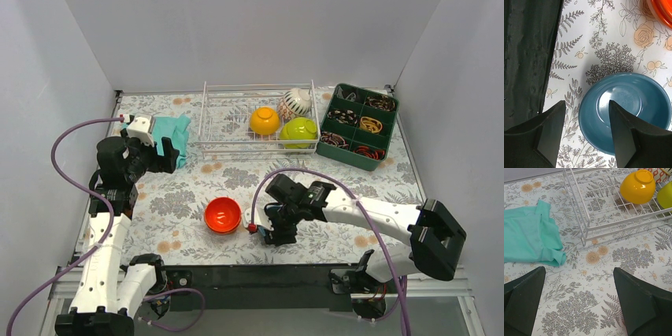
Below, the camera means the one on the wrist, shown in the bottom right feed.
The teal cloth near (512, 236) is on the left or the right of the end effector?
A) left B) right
A) left

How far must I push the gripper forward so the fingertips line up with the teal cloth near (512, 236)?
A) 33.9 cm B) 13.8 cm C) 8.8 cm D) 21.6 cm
D) 21.6 cm

